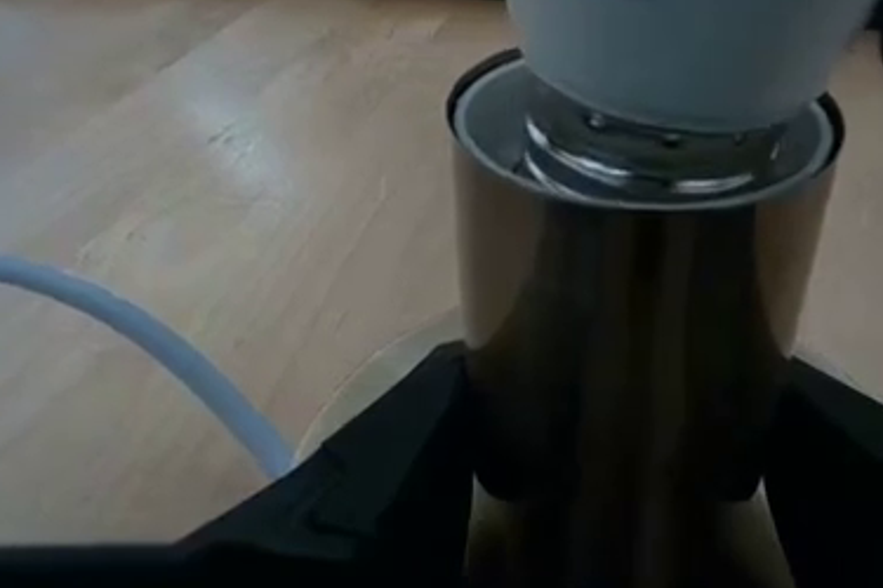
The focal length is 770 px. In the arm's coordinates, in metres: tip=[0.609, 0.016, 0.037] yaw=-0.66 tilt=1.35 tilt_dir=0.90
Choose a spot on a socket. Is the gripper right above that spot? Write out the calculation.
Socket: at (644, 316)
Spot straight below the gripper: (602, 530)
Gap right in the image ≈ -0.002 m
Gap up in the image ≈ -0.025 m (measured in the arm's xy plane; from this camera angle, the point appears above the landing spot)
Image right, in the arm's axes = (cos(yaw), sin(yaw)) = (cos(-0.66), sin(-0.66)) = (0.790, -0.613)
Image up, in the arm's axes = (-sin(yaw), cos(yaw)) = (0.613, 0.790)
Move = gap right × image right + gap up × image up = -0.002 × (0.790, -0.613) + (-0.025) × (0.613, 0.790) = (-0.017, -0.019) m
New position = tip + move = (0.609, 0.016) + (-0.017, -0.019) = (0.592, -0.003) m
Distance to move = √((-0.017)² + (-0.019)²) = 0.025 m
Lined up (within 0.02 m)? 0.025 ≥ 0.02, so no
